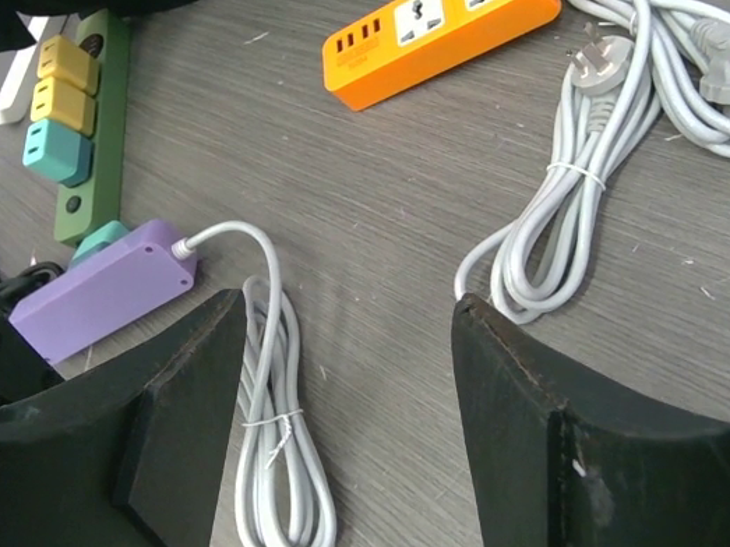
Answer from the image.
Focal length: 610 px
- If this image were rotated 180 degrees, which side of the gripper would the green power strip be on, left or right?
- Right.
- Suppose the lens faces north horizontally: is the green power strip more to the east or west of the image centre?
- West.
